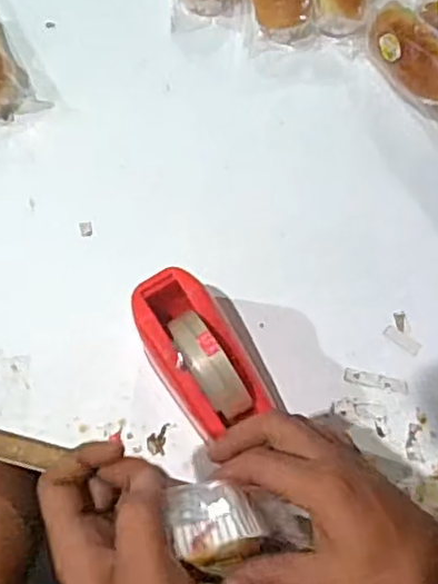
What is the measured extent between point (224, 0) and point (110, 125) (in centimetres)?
20.0

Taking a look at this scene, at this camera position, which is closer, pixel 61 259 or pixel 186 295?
pixel 186 295

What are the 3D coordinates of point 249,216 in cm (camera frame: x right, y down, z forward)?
(3.3, -8.0, 68.5)

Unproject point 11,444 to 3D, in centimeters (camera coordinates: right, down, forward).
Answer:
(-18.8, 13.9, 63.2)

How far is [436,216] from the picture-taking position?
664 mm

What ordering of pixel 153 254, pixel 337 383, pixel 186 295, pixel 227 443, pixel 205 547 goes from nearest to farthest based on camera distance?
pixel 205 547, pixel 227 443, pixel 186 295, pixel 337 383, pixel 153 254

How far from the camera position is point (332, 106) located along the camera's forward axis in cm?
69.3

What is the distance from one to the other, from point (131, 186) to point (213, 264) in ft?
0.419

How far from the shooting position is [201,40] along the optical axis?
76.0cm

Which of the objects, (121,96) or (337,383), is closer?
(337,383)

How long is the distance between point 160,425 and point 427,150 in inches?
15.51

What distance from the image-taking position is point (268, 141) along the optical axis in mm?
698

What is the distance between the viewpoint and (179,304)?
561 mm

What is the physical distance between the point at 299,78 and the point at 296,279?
0.229 m

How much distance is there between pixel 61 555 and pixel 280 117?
508 mm

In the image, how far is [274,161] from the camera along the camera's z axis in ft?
2.270

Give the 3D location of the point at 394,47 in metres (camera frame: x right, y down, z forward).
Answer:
(0.186, -0.260, 0.672)

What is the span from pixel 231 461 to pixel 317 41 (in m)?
0.549

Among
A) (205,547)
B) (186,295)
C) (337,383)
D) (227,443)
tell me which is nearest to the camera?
(205,547)

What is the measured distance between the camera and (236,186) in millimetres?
695

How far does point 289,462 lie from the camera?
1.199 ft

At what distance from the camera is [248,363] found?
1.888 feet

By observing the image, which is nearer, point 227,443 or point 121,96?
point 227,443
